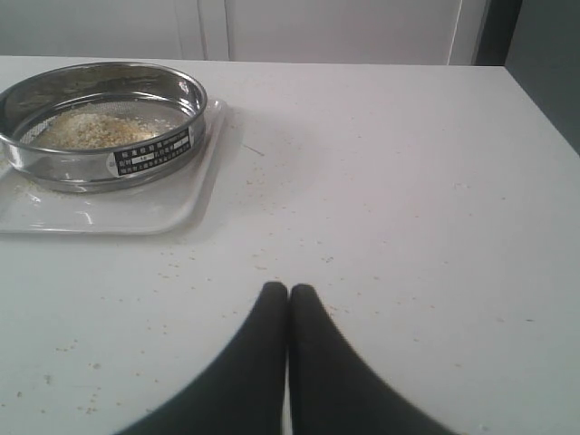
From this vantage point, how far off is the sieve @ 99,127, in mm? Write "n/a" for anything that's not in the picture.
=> 506
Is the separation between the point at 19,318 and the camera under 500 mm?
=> yes
